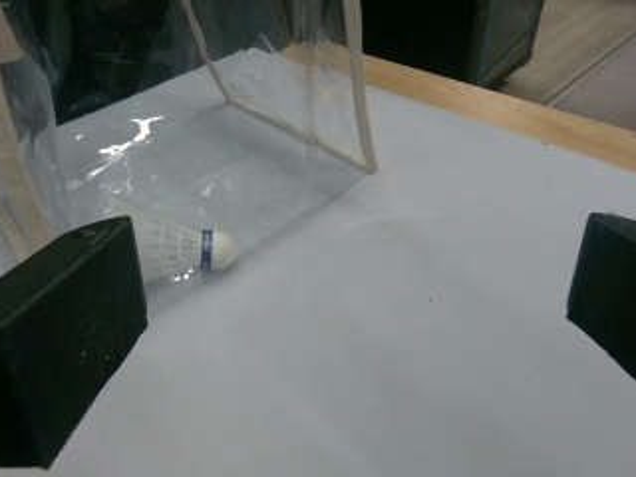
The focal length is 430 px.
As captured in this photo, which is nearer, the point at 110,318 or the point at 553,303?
the point at 110,318

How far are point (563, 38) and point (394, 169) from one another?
8.123 ft

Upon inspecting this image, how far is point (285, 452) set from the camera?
205 millimetres

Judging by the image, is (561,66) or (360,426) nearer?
(360,426)

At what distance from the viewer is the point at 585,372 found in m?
0.22

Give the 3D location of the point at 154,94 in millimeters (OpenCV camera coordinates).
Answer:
(-189, -166, 500)

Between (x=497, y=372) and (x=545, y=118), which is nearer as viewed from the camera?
(x=497, y=372)

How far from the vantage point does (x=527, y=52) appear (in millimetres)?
1887

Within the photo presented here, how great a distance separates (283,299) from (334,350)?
0.05 meters

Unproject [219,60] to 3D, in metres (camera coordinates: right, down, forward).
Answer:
(-0.101, -0.183, 0.445)

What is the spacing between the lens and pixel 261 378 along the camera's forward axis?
233mm

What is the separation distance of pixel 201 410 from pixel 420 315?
5.17 inches

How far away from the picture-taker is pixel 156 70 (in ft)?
1.60

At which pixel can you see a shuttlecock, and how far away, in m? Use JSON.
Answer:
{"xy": [179, 251], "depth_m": 0.285}

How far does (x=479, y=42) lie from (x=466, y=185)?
4.594 feet

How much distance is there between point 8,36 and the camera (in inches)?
7.06

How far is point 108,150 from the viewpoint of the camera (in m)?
0.41

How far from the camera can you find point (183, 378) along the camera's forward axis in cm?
23.7
